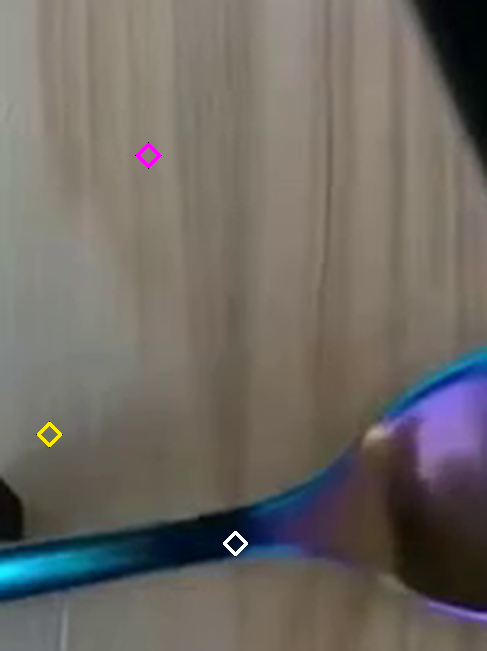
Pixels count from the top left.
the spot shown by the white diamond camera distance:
3.7 inches
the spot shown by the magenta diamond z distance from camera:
4.3 inches
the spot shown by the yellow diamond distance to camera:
4.2 inches
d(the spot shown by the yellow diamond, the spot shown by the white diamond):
1.0 inches
